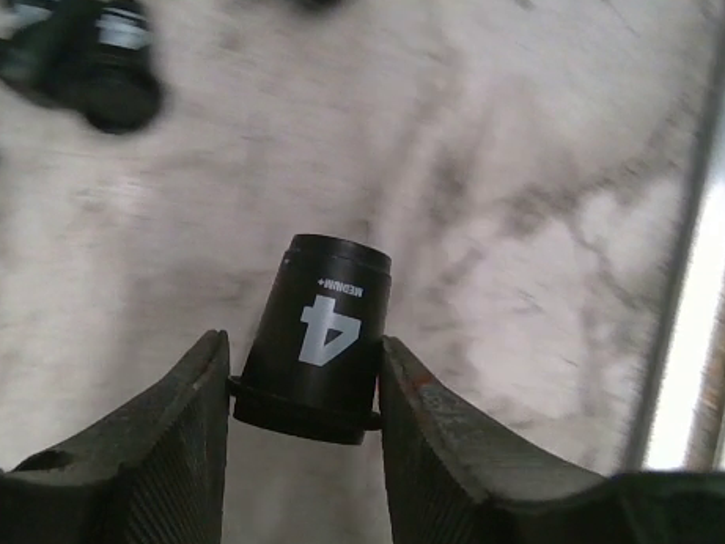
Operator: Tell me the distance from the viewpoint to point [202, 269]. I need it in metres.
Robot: Roughly 0.216 m from the viewpoint.
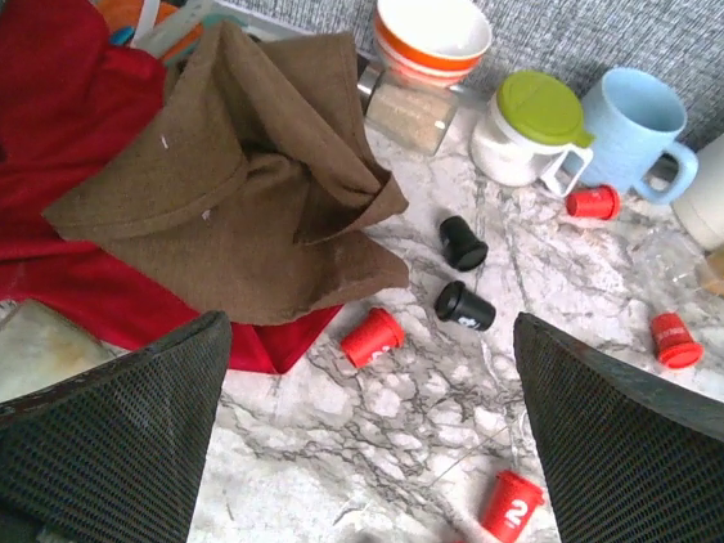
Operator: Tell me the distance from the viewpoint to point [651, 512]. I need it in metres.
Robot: Roughly 0.074 m from the viewpoint.
